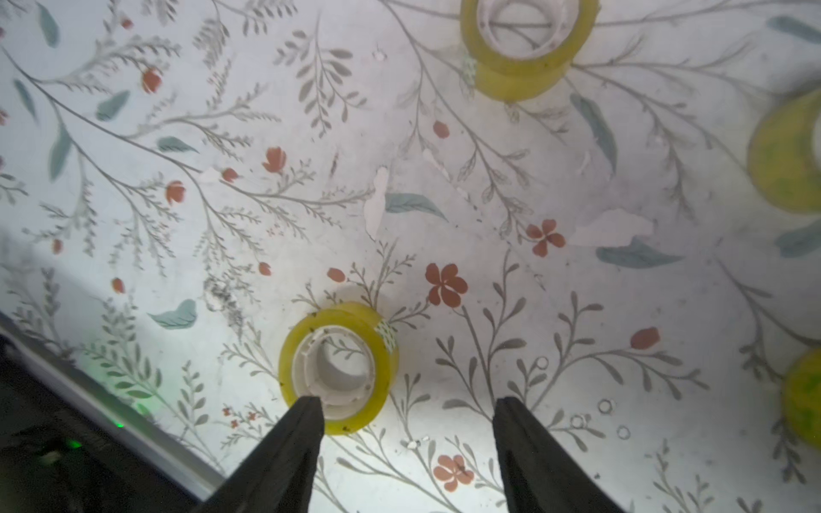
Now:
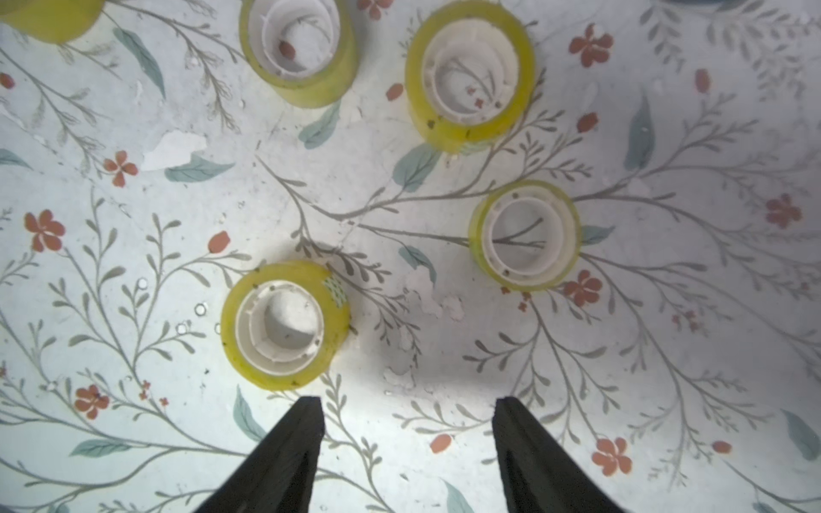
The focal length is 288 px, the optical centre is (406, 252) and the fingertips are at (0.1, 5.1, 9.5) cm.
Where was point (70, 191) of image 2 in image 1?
[483, 250]
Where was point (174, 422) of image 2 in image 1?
out of view
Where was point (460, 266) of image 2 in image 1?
out of view
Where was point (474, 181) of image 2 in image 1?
out of view
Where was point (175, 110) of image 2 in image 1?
[624, 187]
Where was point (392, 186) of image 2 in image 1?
out of view
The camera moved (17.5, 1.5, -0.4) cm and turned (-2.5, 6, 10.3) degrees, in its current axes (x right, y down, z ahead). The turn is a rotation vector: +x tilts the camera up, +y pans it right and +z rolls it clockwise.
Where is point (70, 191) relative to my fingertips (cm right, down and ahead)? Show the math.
Same point in image 1: (483, 250)
Lens distortion: small
Corrected for the turn = (483, 250) rotated by (2.5, -6, -10.3) degrees = (449, 227)
Parallax in x = 449 − 70 = 379 px
Pixels from centre = 449 − 406 = 43 px
Depth = (focal length × move right − pixels from centre × move ahead) ÷ parallax = (288 × 17.5 − 43 × (-0.4)) ÷ 379 = (5040 − (-17.2)) ÷ 379 = 5057.2 ÷ 379 = 13.3 cm
Right of the camera ≈ -15.6 cm
Down from the camera ≈ -2.6 cm
Offset = (right, down, depth) − fingertips = (-15.6, -2.6, 13.3) − (0.1, 5.1, 9.5) = (-15.7, -7.7, 3.8) cm
Between the fingers? no
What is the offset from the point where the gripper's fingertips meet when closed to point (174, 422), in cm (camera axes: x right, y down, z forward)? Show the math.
Same point in image 1: out of view, so can't triangulate
Depth ≈ 13.8 cm
Right of the camera ≈ -11.1 cm
Down from the camera ≈ 7.7 cm
Offset = (right, down, depth) − fingertips = (-11.1, 7.7, 13.8) − (0.1, 5.1, 9.5) = (-11.2, 2.6, 4.3) cm
Between the fingers? no
